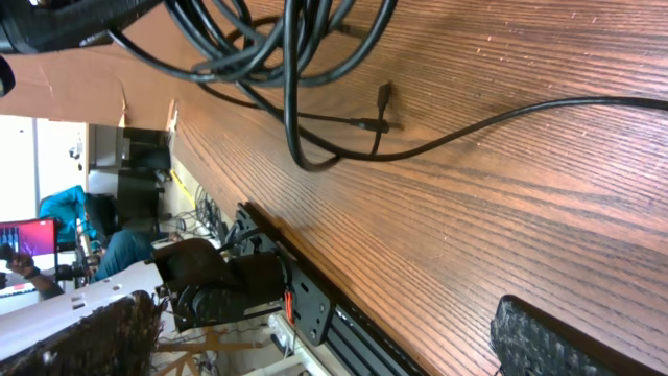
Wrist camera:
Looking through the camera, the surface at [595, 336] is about 21.4 centimetres away.
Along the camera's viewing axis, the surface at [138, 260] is 181.5 centimetres out.
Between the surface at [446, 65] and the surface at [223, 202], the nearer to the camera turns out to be the surface at [446, 65].
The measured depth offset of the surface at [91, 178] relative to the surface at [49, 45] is 321.9 centimetres.
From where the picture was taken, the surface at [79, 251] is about 210.6 centimetres away.
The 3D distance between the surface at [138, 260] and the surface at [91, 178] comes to 211.3 centimetres.
